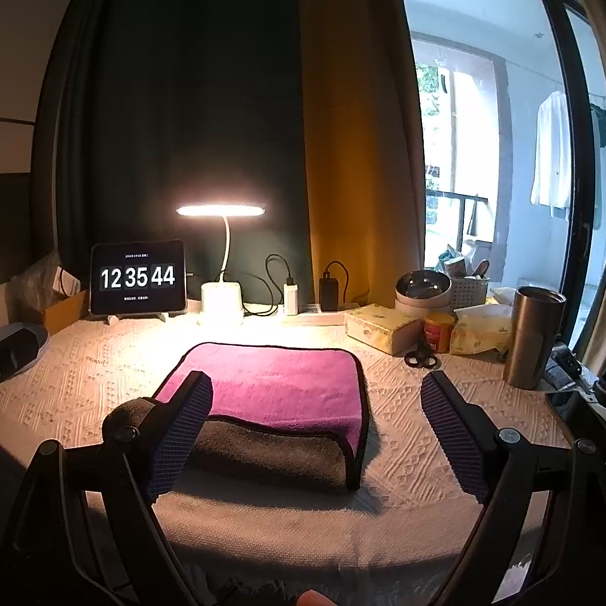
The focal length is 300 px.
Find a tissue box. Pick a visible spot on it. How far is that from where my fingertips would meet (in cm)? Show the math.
Where the fingertips would meet: pixel (319, 372), depth ≈ 12.9 cm
Tissue box: pixel (389, 330), depth ≈ 50.5 cm
Forward = object depth − fingertip depth = 50.5 − 12.9 = 37.6 cm
Right of the fingertips ≈ 12.3 cm
Down from the fingertips ≈ 3.5 cm
Total distance = √(forward² + right² + down²) = √(37.6² + 12.3² + 3.5²) = 39.7 cm
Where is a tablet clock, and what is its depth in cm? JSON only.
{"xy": [139, 277], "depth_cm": 62.0}
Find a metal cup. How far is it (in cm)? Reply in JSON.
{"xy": [536, 315], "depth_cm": 34.9}
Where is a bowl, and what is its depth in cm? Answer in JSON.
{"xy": [419, 288], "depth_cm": 61.4}
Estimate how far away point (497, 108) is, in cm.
174.9
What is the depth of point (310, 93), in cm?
56.6
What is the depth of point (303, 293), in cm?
72.0
